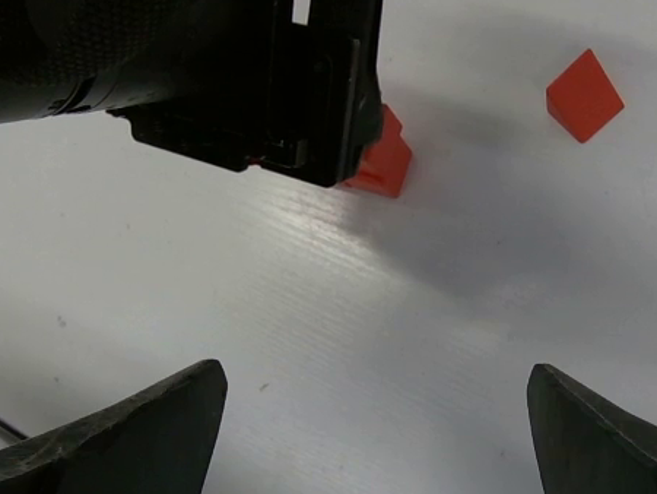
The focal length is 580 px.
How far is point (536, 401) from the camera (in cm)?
14.0
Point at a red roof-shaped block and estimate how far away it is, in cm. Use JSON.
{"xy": [584, 101], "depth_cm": 29.5}
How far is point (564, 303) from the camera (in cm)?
30.2
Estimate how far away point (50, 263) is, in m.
0.402
